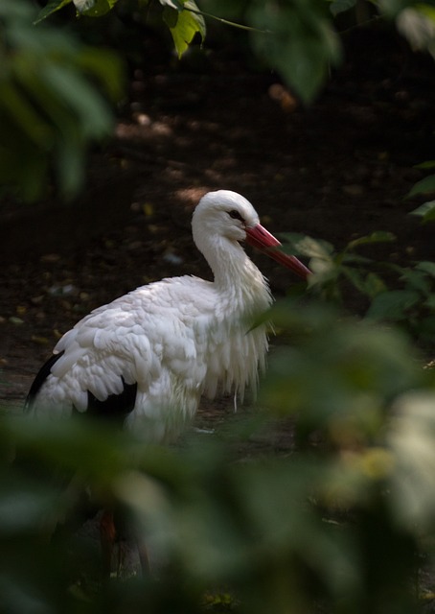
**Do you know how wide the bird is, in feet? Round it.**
1 foot

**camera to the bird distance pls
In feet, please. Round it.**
12 feet

